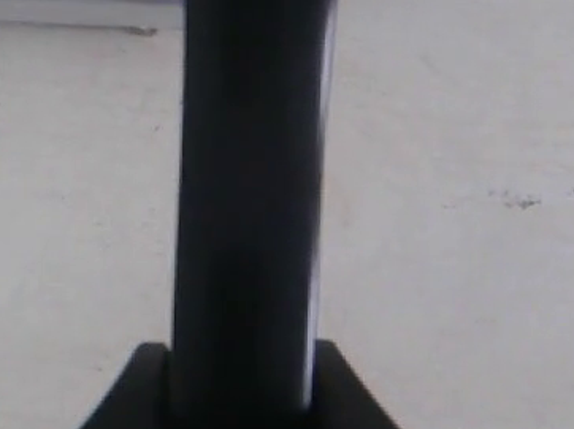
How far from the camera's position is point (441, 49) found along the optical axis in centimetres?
17.6

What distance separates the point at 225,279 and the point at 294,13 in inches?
1.17

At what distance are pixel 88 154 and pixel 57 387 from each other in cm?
5.4

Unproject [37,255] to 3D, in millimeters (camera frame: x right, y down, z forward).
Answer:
(-57, 10, 177)

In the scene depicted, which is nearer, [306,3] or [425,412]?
[306,3]

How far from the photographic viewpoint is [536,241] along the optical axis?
182 millimetres

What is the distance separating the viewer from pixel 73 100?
0.174 metres

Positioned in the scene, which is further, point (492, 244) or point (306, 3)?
point (492, 244)

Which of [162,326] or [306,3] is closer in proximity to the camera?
[306,3]

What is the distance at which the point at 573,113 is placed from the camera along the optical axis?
7.05 inches

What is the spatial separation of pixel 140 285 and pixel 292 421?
9.4cm

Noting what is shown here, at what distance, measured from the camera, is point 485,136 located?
179 mm

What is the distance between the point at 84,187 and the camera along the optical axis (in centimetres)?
17.6

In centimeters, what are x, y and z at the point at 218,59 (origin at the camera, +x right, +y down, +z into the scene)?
(-0.7, -1.6, 8.2)

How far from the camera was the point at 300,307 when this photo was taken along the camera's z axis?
0.291ft

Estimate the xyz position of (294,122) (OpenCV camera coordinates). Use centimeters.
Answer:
(0.1, -1.0, 8.4)

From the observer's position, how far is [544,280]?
0.183 metres

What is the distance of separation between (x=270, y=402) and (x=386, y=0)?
0.112 metres

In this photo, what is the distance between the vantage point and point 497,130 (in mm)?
179

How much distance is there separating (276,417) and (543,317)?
0.109 m
